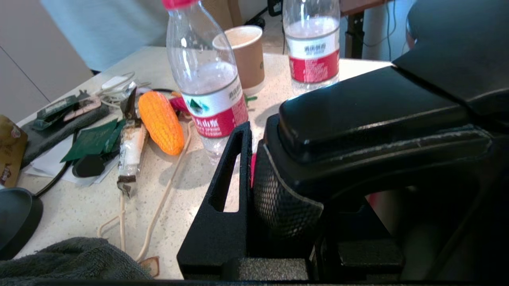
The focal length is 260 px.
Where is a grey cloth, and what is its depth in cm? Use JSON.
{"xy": [82, 257], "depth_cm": 24.8}
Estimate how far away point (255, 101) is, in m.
0.432
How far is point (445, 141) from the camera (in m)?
0.065
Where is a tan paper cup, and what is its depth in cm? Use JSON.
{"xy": [244, 35], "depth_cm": 41.4}
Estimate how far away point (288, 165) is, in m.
0.074
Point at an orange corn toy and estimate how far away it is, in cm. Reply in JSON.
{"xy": [158, 114], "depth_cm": 37.8}
